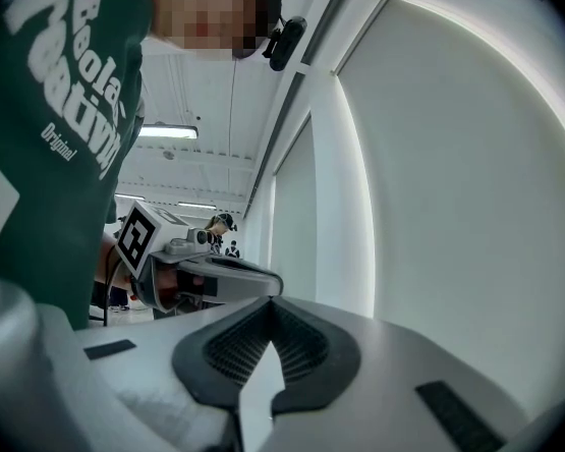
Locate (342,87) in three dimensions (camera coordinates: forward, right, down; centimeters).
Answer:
(77.9, 42.3, -93.0)

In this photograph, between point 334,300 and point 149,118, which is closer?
point 334,300

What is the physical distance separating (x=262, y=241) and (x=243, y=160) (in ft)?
4.439

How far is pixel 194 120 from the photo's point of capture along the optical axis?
1518 mm

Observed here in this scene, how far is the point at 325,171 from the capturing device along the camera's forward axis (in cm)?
74.1

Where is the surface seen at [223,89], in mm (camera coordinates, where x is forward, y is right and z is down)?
(1174, -595, -1408)

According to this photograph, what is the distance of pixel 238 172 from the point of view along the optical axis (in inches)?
105.84

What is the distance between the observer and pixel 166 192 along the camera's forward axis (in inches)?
126.54

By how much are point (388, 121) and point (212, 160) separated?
2369mm

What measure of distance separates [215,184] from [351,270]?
3269mm

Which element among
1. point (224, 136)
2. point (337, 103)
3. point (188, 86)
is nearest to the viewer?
point (337, 103)

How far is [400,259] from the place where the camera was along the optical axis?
483mm

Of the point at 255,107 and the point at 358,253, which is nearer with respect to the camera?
the point at 358,253

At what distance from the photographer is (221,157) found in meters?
2.215

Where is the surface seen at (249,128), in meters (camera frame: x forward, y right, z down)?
(1.730, -0.410, -1.251)

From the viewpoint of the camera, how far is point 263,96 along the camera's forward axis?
50.93 inches

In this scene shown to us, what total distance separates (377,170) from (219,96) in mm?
1708

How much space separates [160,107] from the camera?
4.020 feet

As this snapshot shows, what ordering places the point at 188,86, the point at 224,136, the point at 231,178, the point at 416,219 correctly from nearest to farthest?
the point at 416,219, the point at 188,86, the point at 224,136, the point at 231,178

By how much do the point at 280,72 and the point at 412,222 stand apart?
62.75 inches

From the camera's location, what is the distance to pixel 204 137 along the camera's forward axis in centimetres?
182.7

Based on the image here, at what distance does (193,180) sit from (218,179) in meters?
0.597

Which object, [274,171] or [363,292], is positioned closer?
[363,292]
